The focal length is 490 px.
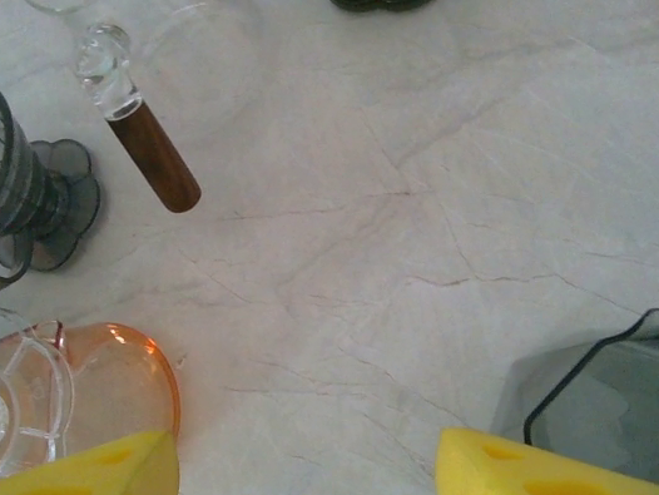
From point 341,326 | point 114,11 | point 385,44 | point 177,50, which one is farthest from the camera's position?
point 114,11

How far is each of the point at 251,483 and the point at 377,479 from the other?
6.8 cm

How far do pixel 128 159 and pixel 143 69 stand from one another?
0.066 m

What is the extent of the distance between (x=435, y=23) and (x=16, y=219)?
26.5 cm

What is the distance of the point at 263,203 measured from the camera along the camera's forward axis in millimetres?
290

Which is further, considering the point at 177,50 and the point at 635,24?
the point at 177,50

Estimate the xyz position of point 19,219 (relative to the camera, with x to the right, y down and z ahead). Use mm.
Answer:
(-180, -16, 274)

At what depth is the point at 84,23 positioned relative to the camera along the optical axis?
0.363 metres

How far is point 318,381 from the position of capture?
257 millimetres

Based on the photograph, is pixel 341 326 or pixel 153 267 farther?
pixel 153 267

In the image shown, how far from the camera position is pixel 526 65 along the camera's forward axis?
0.268 metres

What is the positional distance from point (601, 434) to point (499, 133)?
0.151 meters

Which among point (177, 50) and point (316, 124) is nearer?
point (316, 124)

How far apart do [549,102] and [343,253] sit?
0.130 metres

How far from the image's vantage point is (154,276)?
0.298m

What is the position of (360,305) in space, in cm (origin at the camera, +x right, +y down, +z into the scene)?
(1.6, 3.1, 26.1)

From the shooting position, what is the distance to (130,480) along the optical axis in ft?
0.222

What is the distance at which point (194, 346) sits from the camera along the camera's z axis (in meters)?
0.280

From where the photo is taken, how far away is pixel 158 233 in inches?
11.97

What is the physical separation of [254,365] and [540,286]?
15.2 centimetres

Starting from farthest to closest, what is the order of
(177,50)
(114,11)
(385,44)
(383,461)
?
(114,11), (177,50), (385,44), (383,461)

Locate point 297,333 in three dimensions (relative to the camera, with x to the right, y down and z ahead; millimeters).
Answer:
(-18, 47, 266)

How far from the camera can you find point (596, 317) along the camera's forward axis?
23.2 cm
